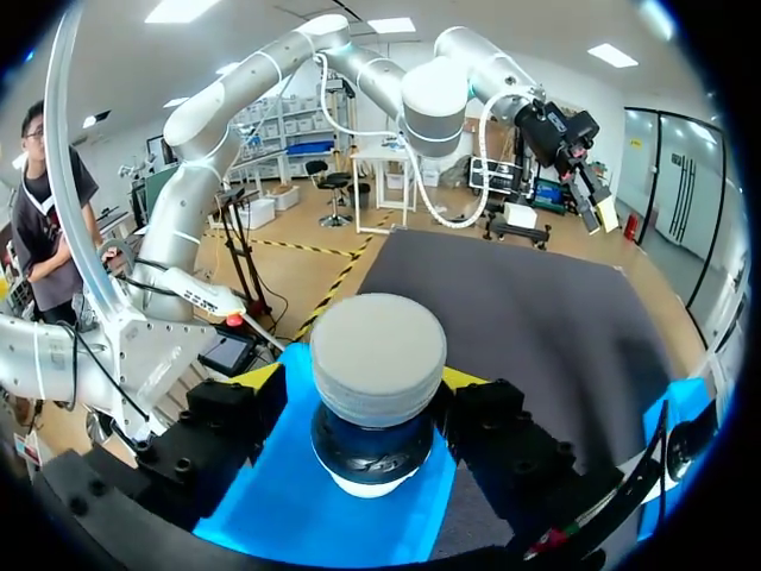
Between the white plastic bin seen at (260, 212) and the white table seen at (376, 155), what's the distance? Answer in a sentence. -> I get 1427 millimetres.
